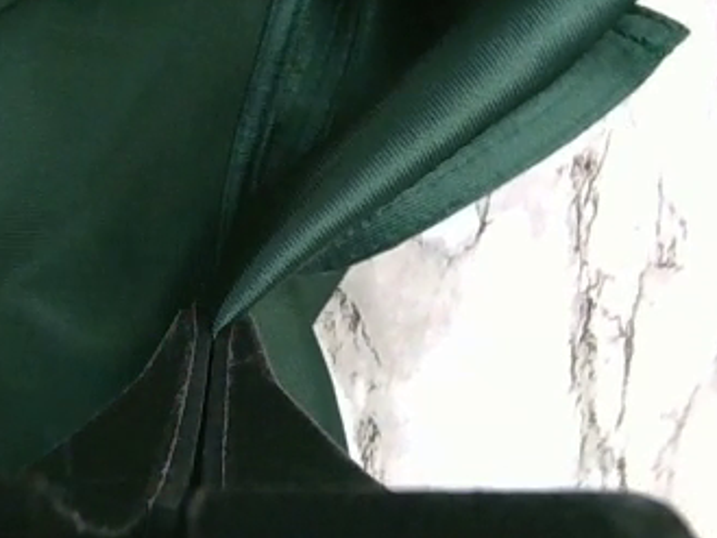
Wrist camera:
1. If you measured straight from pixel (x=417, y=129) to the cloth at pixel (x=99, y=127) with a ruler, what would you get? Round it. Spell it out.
six centimetres
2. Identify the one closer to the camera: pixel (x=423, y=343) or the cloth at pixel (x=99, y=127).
the cloth at pixel (x=99, y=127)
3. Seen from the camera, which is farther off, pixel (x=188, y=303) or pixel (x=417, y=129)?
pixel (x=188, y=303)
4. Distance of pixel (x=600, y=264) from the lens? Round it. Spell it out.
twenty-five centimetres
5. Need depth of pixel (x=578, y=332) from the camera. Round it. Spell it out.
twenty-five centimetres
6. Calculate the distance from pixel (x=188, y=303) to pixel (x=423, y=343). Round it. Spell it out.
eight centimetres
